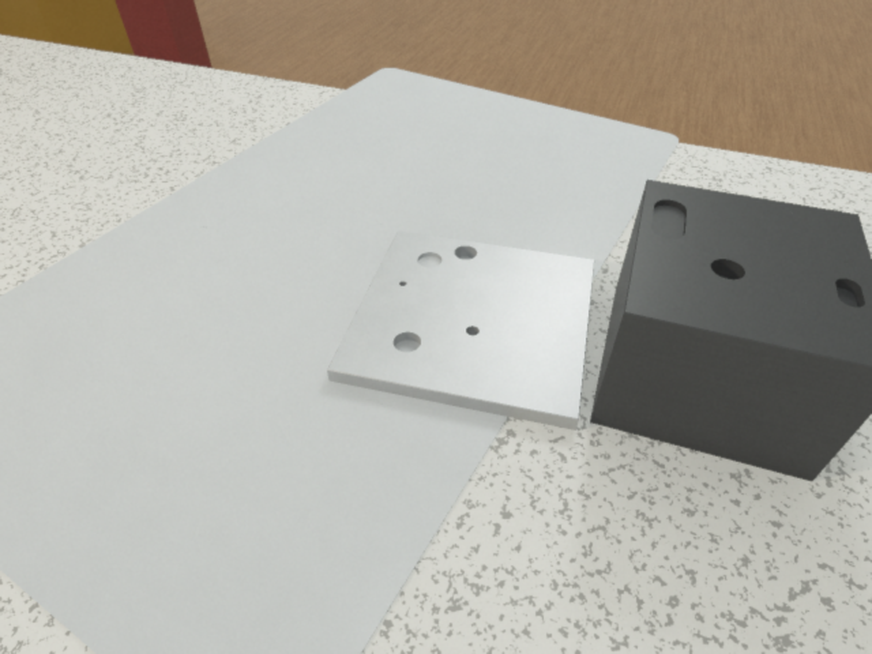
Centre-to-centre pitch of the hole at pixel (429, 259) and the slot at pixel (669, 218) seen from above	12 cm
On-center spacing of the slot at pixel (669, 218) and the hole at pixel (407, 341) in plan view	13 cm
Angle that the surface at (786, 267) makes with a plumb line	90°
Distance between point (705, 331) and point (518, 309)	12 cm
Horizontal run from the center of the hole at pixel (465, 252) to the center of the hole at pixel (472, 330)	7 cm
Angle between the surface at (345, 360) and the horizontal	0°
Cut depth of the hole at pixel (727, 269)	1 cm
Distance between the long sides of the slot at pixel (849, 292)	1 cm
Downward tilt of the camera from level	45°
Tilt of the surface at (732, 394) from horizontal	90°
